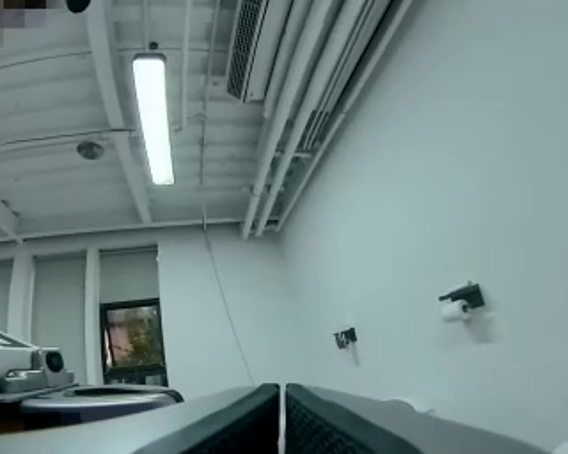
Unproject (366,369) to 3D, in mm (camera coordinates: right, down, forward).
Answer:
(619, 1052, 1775)

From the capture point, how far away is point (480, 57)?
0.911 m

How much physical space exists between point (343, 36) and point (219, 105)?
1.078 m

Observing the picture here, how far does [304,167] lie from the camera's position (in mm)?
2513

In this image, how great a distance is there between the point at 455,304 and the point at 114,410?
1258mm

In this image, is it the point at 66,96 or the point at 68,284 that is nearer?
the point at 66,96

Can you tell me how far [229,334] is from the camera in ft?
8.822

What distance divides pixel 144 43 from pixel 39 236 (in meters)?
2.537

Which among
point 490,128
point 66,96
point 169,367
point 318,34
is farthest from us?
point 169,367

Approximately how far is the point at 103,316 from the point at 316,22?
10.863 feet

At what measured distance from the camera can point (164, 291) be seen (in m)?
2.750

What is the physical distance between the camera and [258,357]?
262.9cm

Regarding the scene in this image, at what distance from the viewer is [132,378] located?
2356mm

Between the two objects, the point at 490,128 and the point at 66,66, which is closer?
the point at 490,128

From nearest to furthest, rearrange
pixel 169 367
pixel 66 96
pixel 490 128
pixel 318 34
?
pixel 490 128, pixel 318 34, pixel 66 96, pixel 169 367

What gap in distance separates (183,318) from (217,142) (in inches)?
71.90

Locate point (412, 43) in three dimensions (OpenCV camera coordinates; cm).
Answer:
(69.6, -101.6, 125.2)

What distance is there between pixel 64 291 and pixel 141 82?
2626mm

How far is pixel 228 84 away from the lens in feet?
5.584

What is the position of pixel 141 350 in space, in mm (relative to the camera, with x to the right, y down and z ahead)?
(-1561, 1318, 2517)

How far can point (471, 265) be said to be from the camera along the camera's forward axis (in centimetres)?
104.7

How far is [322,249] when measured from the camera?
239.5cm

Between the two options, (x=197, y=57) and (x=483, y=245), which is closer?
(x=483, y=245)
